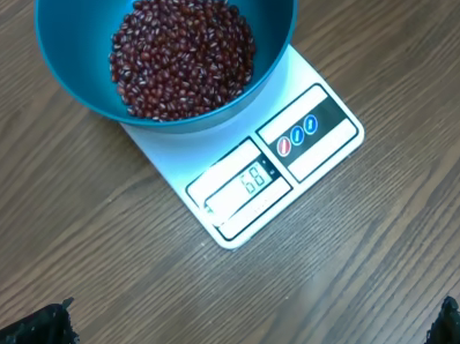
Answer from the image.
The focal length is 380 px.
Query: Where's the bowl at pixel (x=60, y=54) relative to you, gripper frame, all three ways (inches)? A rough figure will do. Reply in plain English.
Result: Approximately 5 in to the left, 2 in up and 7 in forward.
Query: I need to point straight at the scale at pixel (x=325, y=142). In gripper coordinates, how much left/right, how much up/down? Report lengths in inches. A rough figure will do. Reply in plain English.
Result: To line the gripper up with the scale at pixel (x=325, y=142) in its own frame, it should move 2 in to the right and 1 in down.
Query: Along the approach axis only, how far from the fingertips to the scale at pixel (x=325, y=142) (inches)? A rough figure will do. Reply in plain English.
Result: Something like 9 in.
